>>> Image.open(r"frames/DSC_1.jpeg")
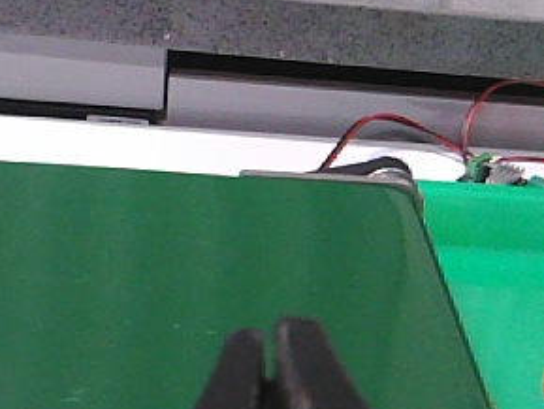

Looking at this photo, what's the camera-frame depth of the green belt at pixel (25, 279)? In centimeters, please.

Maybe 31.6 cm.

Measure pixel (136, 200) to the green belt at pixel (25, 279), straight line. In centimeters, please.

Just about 6.5 cm.

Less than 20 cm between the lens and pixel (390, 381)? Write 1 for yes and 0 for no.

0

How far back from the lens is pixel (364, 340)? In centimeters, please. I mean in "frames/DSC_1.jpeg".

The depth is 30.9 cm.

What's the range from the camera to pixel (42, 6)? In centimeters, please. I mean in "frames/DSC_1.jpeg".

53.4 cm, roughly.

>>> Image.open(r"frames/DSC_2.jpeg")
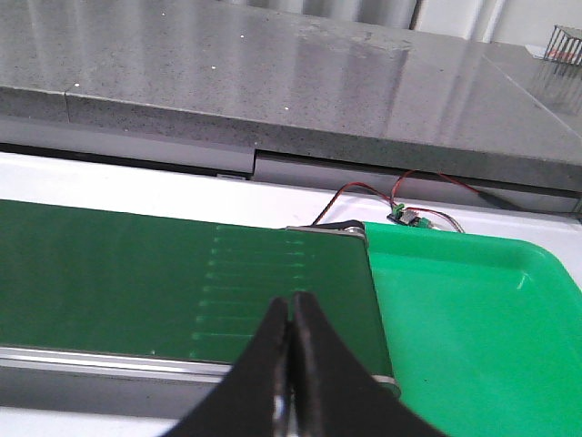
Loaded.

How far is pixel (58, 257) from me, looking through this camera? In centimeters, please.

Somewhere near 35.0 cm.

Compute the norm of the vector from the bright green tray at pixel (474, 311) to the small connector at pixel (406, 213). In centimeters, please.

Best guess: 15.6 cm.

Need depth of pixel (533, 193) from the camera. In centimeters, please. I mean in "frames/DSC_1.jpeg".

About 48.7 cm.

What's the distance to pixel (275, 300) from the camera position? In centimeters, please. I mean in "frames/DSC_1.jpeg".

The camera is 32.3 cm from pixel (275, 300).

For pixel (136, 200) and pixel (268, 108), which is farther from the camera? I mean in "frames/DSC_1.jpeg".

Pixel (268, 108) is further.

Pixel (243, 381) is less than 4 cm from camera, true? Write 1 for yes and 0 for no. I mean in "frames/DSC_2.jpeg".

0

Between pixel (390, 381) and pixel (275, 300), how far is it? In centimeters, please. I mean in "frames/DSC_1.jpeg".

5.1 cm or so.

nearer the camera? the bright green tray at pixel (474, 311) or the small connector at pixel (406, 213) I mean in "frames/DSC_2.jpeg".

The bright green tray is nearer.

